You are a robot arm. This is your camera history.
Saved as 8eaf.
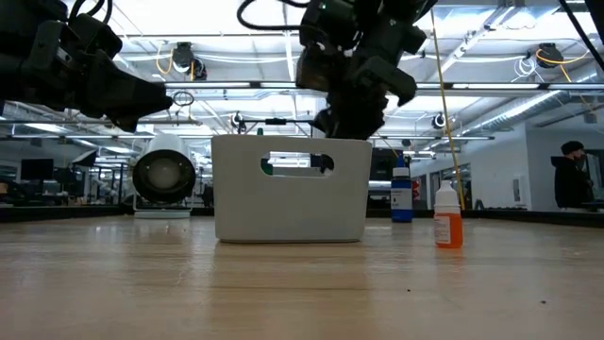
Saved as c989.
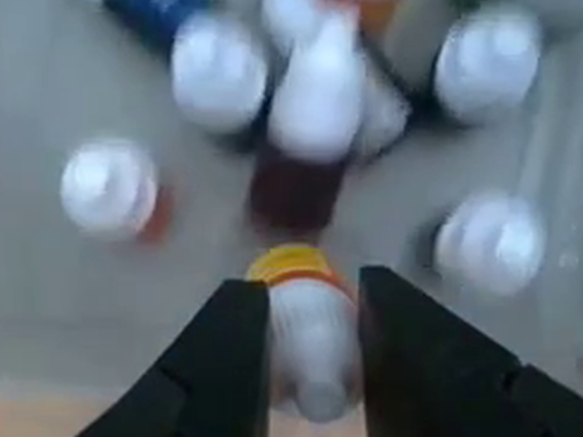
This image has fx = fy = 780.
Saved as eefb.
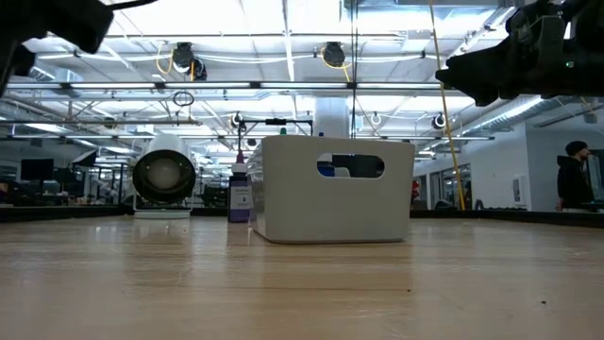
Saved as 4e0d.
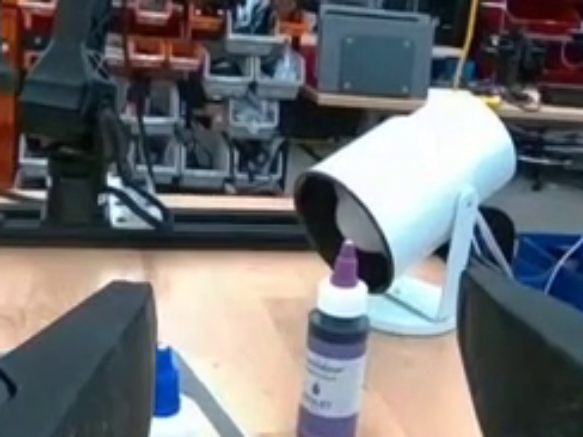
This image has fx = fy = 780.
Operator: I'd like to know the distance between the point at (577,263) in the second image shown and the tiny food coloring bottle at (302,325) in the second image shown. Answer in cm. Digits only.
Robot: 10.1
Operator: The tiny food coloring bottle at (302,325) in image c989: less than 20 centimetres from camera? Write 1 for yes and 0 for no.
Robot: 1
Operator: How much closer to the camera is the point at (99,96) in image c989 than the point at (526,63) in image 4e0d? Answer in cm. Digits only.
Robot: 290.1
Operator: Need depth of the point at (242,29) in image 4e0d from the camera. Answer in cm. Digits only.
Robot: 221.4
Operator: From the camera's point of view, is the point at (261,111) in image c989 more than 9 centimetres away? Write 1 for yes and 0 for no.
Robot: 1
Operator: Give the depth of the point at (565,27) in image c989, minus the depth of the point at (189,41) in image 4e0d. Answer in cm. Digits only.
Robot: -212.3
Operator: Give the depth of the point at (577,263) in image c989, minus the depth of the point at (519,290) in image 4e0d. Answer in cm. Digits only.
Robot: 7.9
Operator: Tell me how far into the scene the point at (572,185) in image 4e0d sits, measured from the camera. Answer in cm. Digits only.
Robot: 414.0
